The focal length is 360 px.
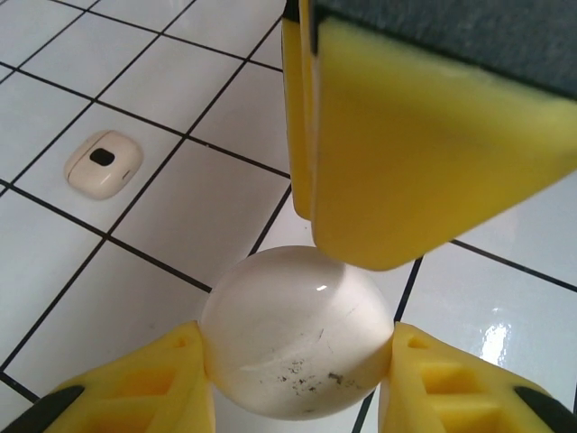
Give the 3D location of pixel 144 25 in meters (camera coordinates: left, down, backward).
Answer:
(0.146, -0.198, -0.363)

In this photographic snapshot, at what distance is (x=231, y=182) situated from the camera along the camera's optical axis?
266 mm

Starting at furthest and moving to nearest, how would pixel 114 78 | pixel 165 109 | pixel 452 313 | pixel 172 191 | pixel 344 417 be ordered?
pixel 114 78 > pixel 165 109 > pixel 172 191 > pixel 452 313 > pixel 344 417

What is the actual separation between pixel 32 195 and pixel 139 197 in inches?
3.35

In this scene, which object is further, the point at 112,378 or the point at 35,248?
the point at 35,248

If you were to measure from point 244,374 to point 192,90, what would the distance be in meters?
0.287

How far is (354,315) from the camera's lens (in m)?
0.077

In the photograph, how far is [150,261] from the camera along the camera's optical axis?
0.241 metres

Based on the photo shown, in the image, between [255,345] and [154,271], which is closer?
[255,345]

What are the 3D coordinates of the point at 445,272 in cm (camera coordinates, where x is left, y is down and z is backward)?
(-10.1, 3.5, -22.6)

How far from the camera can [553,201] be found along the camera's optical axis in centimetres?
24.6

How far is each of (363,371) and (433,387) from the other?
0.015 meters

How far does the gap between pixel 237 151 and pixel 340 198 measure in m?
0.236

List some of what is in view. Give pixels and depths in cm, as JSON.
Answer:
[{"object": "round pale disc", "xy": [288, 307], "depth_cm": 7.6}, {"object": "table", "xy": [180, 226], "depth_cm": 25.1}]

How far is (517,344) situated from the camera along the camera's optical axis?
204 millimetres

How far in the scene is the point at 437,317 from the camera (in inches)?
8.41

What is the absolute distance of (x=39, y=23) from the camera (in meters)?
0.373

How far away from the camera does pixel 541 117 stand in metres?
0.036
